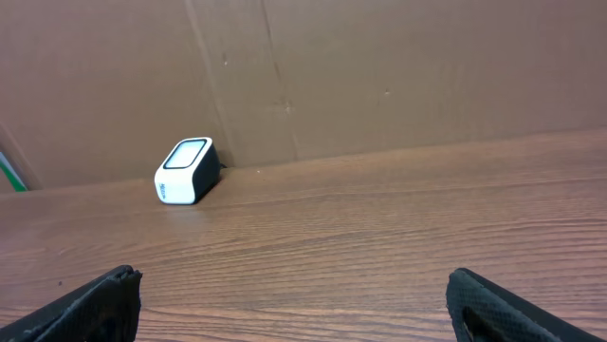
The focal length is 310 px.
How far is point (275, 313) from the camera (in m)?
0.314
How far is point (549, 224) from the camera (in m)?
0.346
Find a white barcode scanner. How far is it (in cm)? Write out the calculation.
Pixel: (186, 177)
Edges: (160, 199), (213, 146)
Size in pixels = sqrt((213 - 160)^2 + (199 - 146)^2) = 75 px
Real size ≈ 14.1 cm
Distance from the camera = focal length * real size / size in pixels = 310 * 14.1 / 75 = 58.3 cm
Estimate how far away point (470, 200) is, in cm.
41.5
